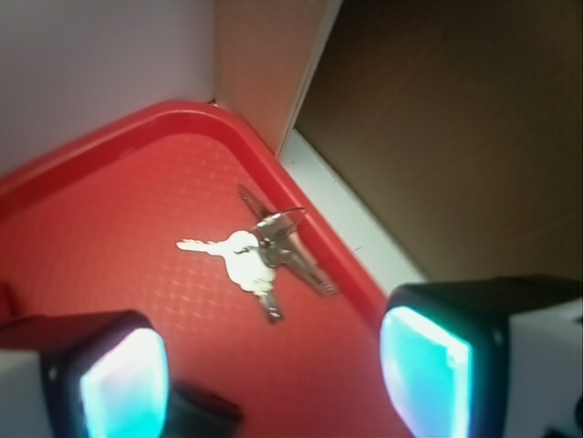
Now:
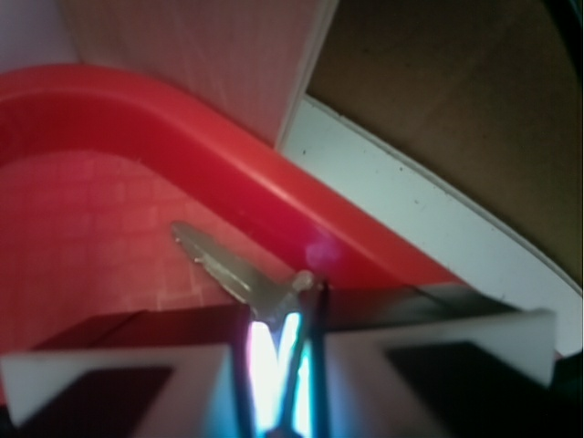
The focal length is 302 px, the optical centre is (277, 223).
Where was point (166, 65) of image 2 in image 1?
[247, 118]
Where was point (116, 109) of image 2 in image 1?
[226, 128]
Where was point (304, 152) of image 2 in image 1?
[292, 162]
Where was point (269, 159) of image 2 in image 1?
[271, 158]
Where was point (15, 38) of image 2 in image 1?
[194, 89]
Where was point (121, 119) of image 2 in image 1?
[226, 131]
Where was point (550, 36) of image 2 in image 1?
[380, 138]
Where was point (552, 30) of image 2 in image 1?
[381, 136]
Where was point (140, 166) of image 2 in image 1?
[227, 149]
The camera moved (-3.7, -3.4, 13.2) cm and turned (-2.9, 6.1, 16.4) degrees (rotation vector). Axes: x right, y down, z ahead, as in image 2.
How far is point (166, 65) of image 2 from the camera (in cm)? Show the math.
Same point in image 1: (247, 118)
Lens distortion: small
Corrected for the turn = (247, 118) rotated by (2.9, -6.1, -16.4) degrees = (182, 116)
Parallax in y = 116 − 65 = 51 px
Pixels from centre = 116 − 223 = -107 px
Depth = (focal length × move down − pixels from centre × move ahead) ÷ parallax = (302 × (-3.4) − (-107) × 13.2) ÷ 51 = (-1026.8 − (-1412.4)) ÷ 51 = 385.6 ÷ 51 = 7.6 cm
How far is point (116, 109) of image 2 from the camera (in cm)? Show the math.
Same point in image 1: (226, 128)
Lens distortion: small
Corrected for the turn = (226, 128) rotated by (2.9, -6.1, -16.4) degrees = (163, 132)
Parallax in x = 163 − 116 = 47 px
Pixels from centre = 163 − 277 = -114 px
Depth = (focal length × move right − pixels from centre × move ahead) ÷ parallax = (302 × (-3.7) − (-114) × 13.2) ÷ 47 = (-1117.4 − (-1504.8)) ÷ 47 = 387.4 ÷ 47 = 8.2 cm
